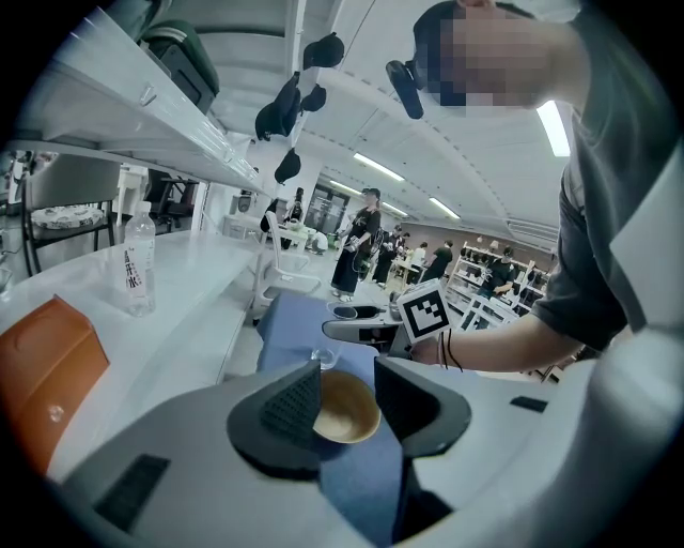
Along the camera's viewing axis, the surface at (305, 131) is 9 feet out.
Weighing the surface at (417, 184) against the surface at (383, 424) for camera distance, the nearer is the surface at (383, 424).
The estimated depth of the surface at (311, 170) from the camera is 14 feet.
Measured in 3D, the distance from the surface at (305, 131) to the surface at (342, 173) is 7 feet.
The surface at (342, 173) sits 16 feet from the camera.
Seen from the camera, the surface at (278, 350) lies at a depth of 1 foot.
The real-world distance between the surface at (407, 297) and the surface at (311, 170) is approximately 17 feet.
